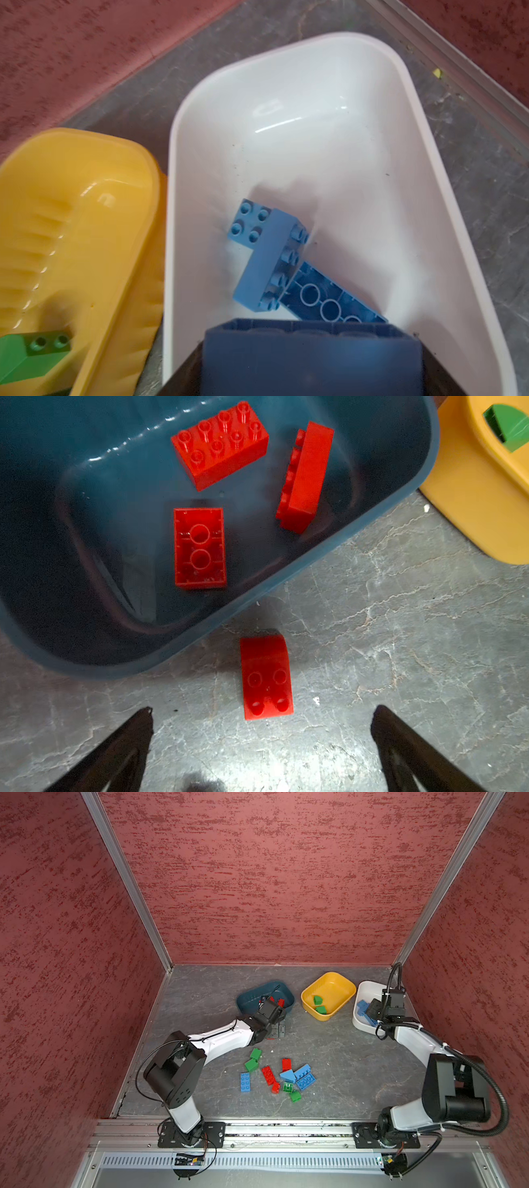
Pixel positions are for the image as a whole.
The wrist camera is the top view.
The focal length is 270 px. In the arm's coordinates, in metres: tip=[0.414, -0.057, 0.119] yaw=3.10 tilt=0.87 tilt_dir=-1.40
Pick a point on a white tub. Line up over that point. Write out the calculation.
White tub: at (341, 92)
Where the gripper would land: (302, 356)
Gap right in the picture: about 0.015 m
Gap up in the picture: about 0.174 m
Picture right, in the arm's axes = (cos(yaw), sin(yaw)) = (cos(3.10), sin(3.10)) = (-0.999, 0.042)
Picture up, in the arm's axes = (-sin(yaw), cos(yaw)) = (-0.042, -0.999)
Move = gap right * picture right + gap up * picture up = 0.015 * (-0.999, 0.042) + 0.174 * (-0.042, -0.999) = (-0.022, -0.173) m
Target = tip + move = (0.414, -0.057) + (-0.022, -0.173) = (0.392, -0.230) m
Distance to move = sqrt((-0.022)^2 + (-0.173)^2) = 0.174 m
Lined up already (within 0.02 m)? 0.174 >= 0.02, so no
